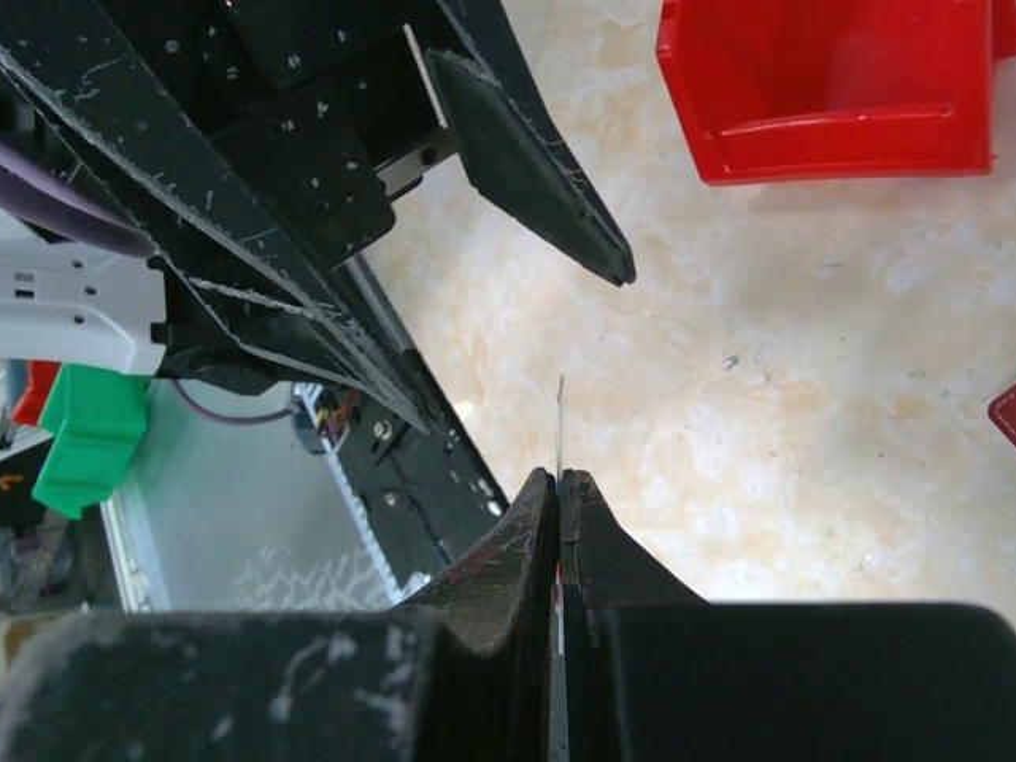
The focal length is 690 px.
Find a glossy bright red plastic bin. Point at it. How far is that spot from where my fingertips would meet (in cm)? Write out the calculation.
Where the fingertips would meet: at (564, 480), depth ≈ 14.9 cm
Glossy bright red plastic bin: at (827, 88), depth ≈ 31.2 cm
Forward = object depth - fingertip depth = 31.2 - 14.9 = 16.3 cm
Right of the fingertips ≈ 11.6 cm
Down from the fingertips ≈ -15.6 cm
Distance = √(forward² + right² + down²) = √(16.3² + 11.6² + (-15.6)²) = 25.4 cm
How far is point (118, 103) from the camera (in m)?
0.135
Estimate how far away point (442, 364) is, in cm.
47.9
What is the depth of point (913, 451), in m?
0.282
